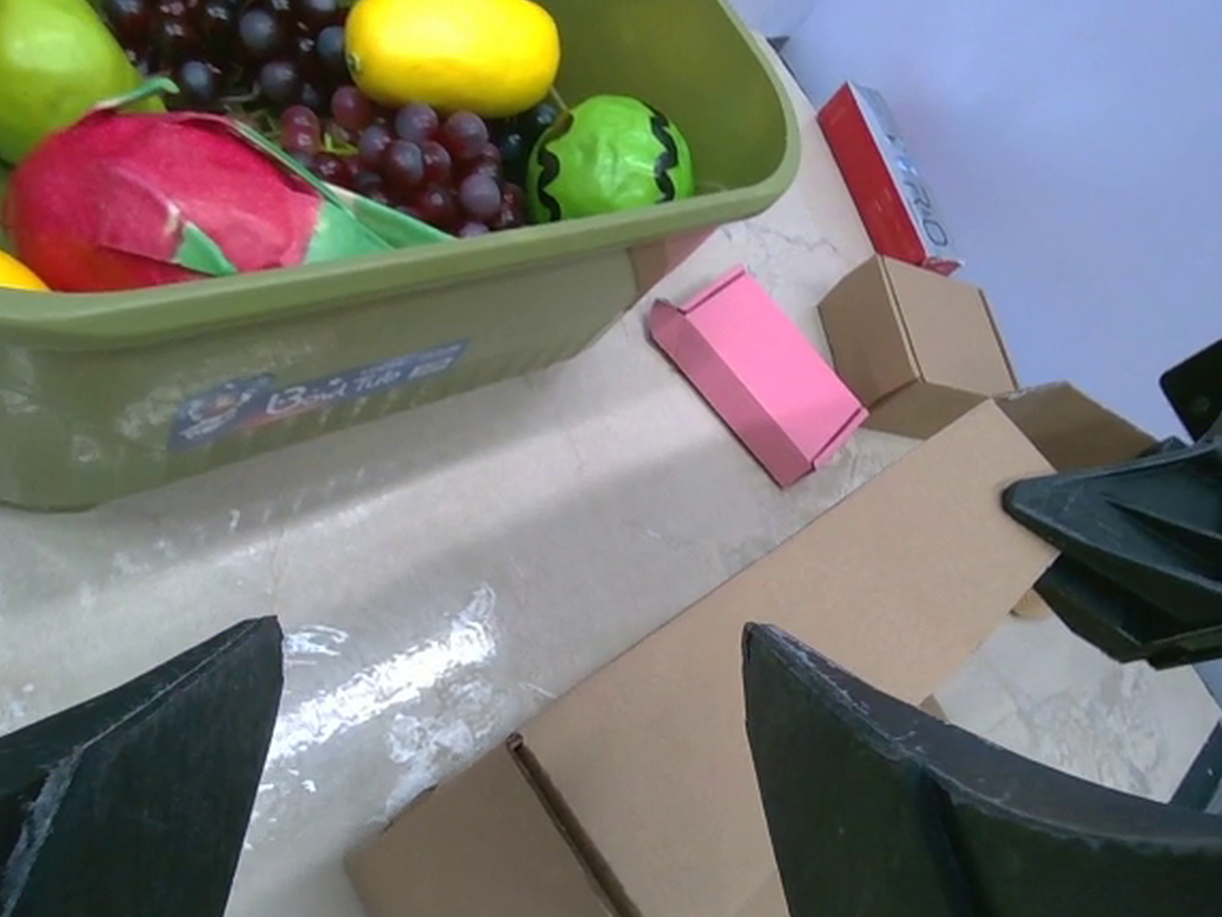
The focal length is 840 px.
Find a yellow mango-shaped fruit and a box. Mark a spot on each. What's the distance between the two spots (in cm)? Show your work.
Yellow mango-shaped fruit: at (471, 45), depth ≈ 37.6 cm
Box: at (733, 343), depth ≈ 51.4 cm
Difference across the image ≈ 18.5 cm
Depth difference = 51.4 − 37.6 = 13.8 cm
Distance = √(difference across the image² + depth difference²) = √(18.5² + 13.8²) = 23.1 cm
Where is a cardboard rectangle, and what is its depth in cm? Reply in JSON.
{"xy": [894, 584], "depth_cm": 24.8}
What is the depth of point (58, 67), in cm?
30.5
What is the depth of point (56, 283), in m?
0.283
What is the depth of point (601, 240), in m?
0.284
